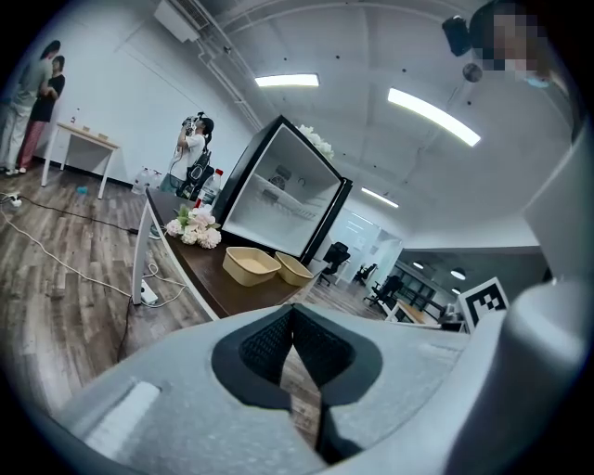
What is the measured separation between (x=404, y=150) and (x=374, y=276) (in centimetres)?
418.5

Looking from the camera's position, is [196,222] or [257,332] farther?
[196,222]

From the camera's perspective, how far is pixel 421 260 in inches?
156.28

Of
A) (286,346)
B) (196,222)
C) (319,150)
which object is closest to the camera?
(286,346)

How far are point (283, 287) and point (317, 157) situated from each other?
51.1cm

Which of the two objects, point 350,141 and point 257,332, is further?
point 350,141

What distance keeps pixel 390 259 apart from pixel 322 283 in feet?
10.13

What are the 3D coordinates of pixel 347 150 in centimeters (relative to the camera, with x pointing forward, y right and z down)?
(367.9, 162.2, -254.2)

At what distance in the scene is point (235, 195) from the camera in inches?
16.79

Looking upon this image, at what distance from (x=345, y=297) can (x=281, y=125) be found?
3.58 meters

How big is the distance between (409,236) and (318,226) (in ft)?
17.43

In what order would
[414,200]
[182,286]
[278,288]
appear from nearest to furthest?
[278,288], [182,286], [414,200]

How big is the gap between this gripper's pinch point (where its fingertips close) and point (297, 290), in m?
0.36

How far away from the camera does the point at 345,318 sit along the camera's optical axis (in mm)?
81

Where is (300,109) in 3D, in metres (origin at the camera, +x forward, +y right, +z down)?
(3.032, 0.183, -3.391)

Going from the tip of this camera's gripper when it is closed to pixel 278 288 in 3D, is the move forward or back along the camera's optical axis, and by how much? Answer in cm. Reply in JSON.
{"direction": "forward", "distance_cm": 27.8}

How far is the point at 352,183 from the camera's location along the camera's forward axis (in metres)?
0.63

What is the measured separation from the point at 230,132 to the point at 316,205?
11.876 ft

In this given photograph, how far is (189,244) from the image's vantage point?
32.3 cm

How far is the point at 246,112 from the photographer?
9.017ft

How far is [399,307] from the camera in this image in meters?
1.56

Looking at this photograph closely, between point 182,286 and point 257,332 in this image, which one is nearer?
point 257,332

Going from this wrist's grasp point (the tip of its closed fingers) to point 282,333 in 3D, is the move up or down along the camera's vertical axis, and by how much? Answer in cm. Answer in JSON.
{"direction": "down", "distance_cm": 1.9}

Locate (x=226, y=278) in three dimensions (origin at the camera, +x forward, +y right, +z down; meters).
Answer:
(0.296, -0.152, 0.100)

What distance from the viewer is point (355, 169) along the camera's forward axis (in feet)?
13.93

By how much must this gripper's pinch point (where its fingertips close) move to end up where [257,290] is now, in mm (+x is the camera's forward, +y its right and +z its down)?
(208, -94, 80)

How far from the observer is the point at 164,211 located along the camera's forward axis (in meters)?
0.39
